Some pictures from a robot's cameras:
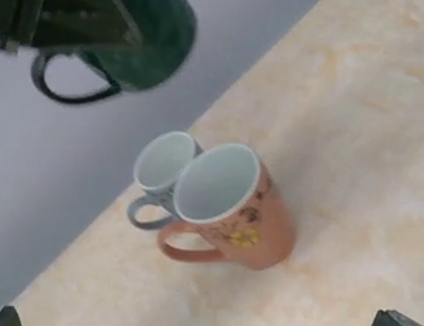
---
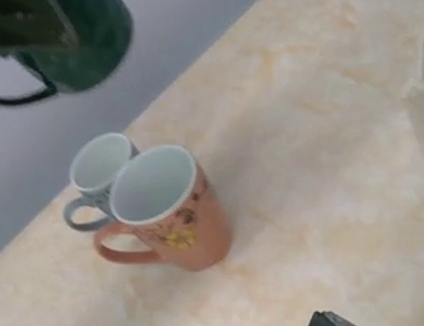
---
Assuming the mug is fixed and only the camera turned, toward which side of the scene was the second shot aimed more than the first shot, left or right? right
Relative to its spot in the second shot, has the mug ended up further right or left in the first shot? right
